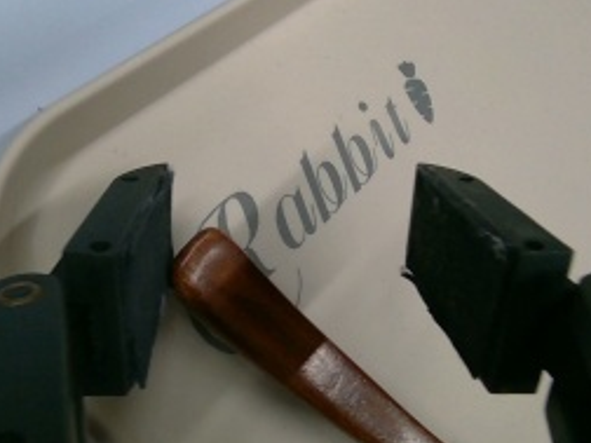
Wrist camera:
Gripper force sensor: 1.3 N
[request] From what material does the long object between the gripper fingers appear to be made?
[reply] It appears to be made of polished or lacquered wood.
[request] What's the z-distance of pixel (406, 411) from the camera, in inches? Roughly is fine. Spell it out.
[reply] five inches
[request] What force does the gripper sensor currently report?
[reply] The gripper force sensor reports 1.3 N.
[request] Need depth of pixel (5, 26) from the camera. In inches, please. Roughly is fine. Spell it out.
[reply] four inches
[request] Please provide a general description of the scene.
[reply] A glossy reddish-brown handle lies on a cream-coloured tray with a raised rim, on which grey decorative lettering and a small carrot motif are printed. Two dark gripper fingers extend into view from the left and right sides. A pale bluish surface is visible beyond the tray at the upper left.
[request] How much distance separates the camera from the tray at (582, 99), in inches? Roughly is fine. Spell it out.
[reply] seven inches
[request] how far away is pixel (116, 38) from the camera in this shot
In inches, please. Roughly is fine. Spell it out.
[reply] five inches
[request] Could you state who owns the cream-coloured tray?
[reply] The photo does not show who owns the tray, so I cannot tell.
